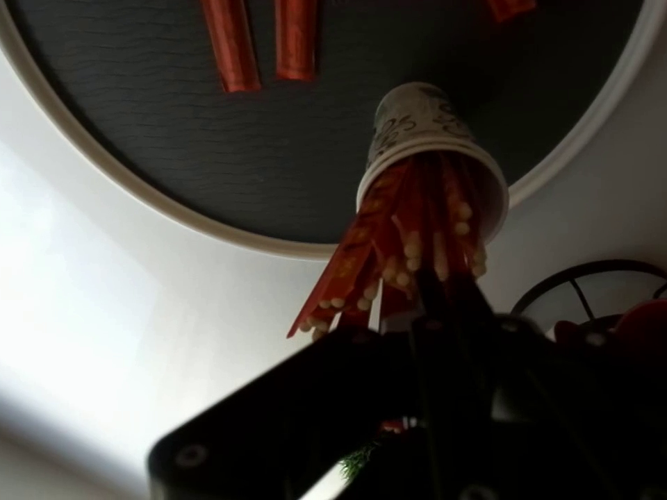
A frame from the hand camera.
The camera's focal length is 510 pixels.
> Is the camera more than 20 centimeters away from the spot at (641, 178)?
yep
> how far past the spot at (41, 95) is the spot at (310, 268), depth-wise
14.0 centimeters.
> Range to the spot at (241, 223)?
Estimated at 46.7 centimeters.
